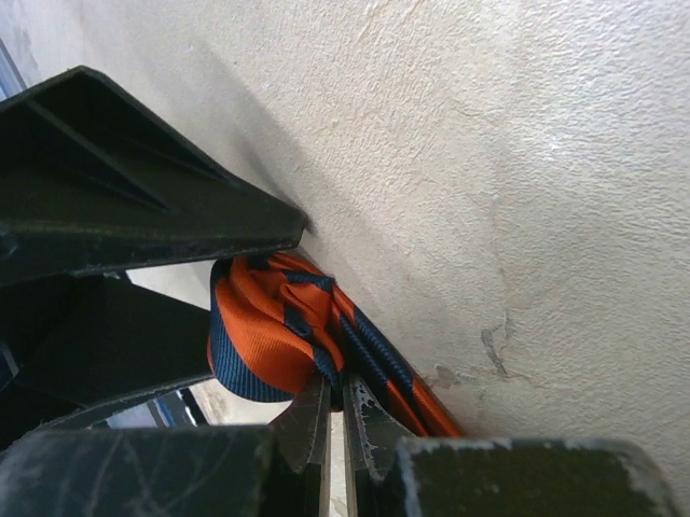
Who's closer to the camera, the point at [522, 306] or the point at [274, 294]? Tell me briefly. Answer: the point at [522, 306]
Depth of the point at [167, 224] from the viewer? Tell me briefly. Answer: Roughly 4.9 inches from the viewpoint.
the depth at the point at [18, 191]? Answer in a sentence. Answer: Its depth is about 4.6 inches.
